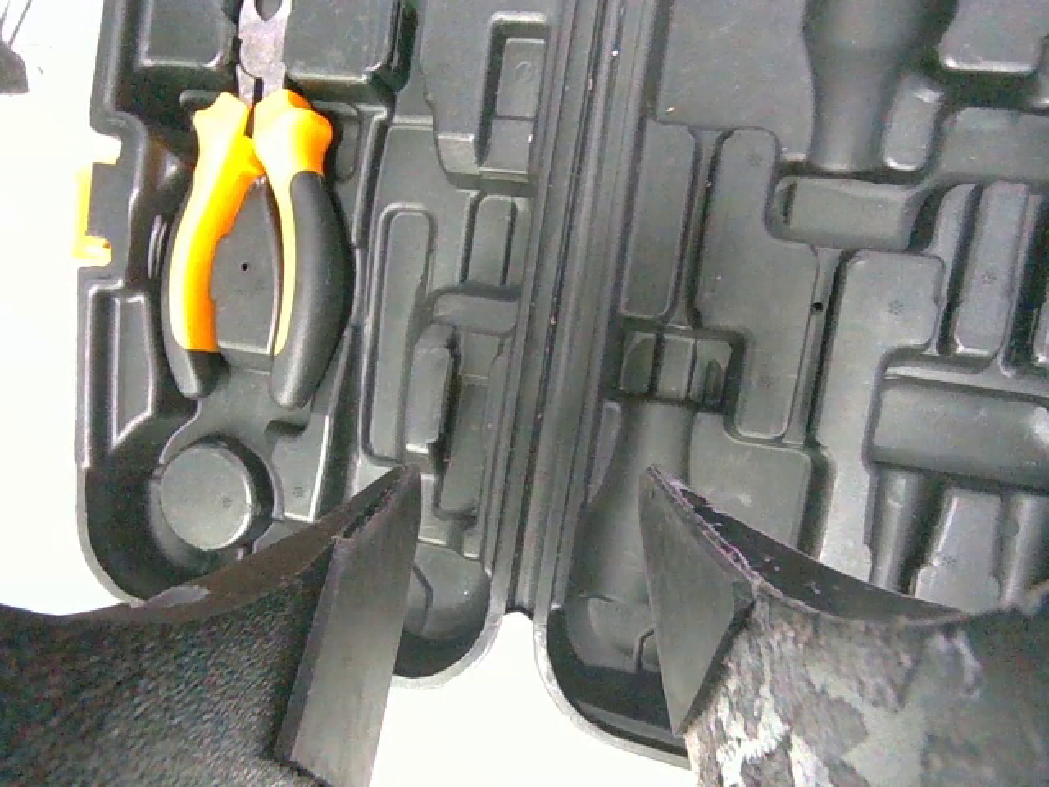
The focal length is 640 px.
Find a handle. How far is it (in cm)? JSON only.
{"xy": [292, 135], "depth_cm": 18.5}
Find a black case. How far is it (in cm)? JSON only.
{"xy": [723, 241], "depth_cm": 16.5}
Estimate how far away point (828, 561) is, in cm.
16.2
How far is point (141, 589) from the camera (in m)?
0.203
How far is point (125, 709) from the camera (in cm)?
4.8
